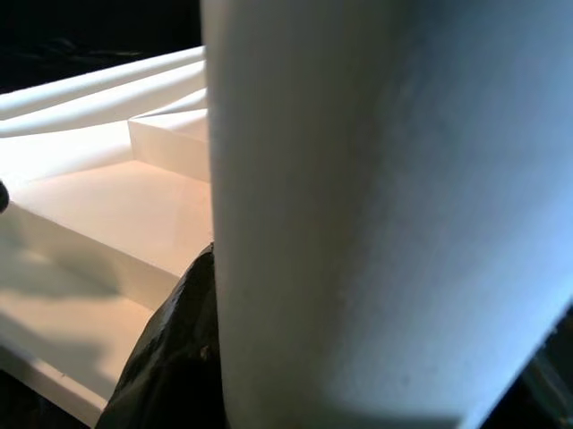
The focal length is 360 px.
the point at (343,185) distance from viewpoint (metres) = 0.05
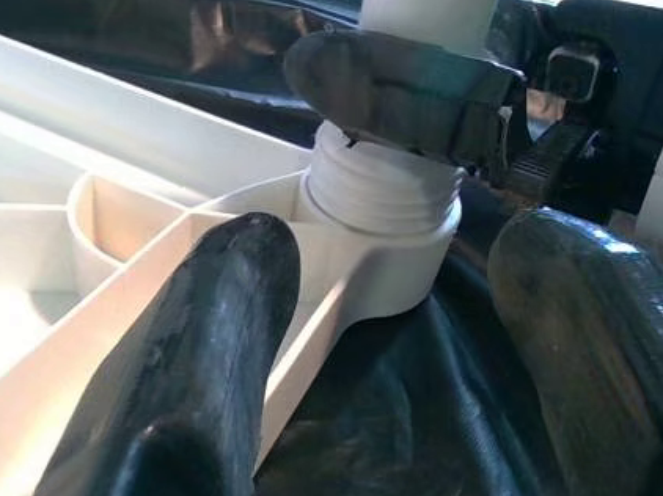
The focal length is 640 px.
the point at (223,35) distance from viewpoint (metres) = 0.35
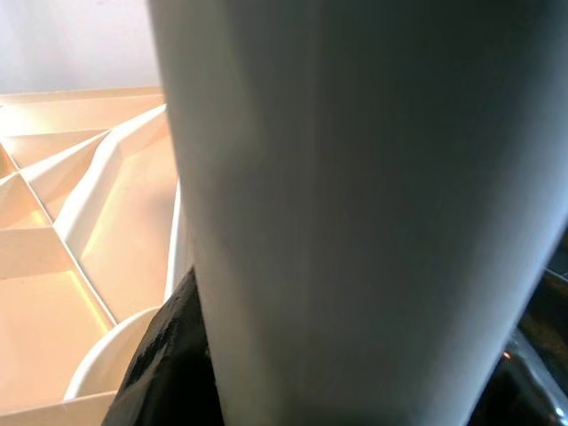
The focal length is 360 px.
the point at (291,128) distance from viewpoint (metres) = 0.04
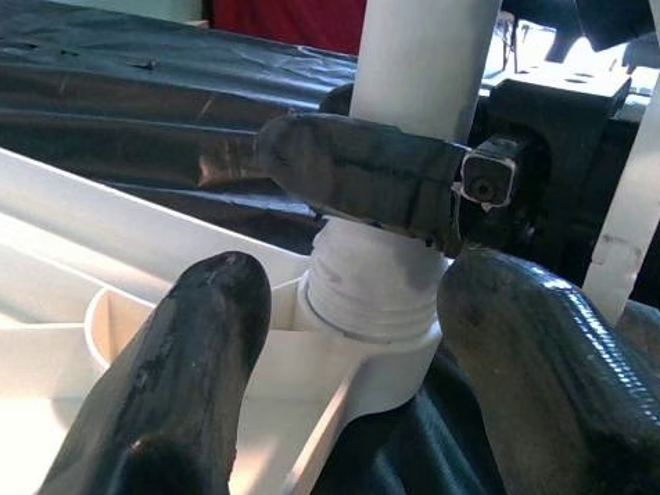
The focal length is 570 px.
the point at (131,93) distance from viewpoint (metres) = 0.40
